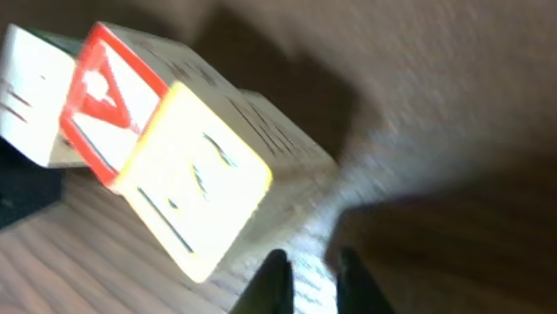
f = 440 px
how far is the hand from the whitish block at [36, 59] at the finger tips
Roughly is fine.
87 mm.
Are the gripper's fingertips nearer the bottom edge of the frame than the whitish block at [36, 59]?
Yes.
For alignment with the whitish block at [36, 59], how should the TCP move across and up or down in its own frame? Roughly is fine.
69 mm left; 40 mm up.
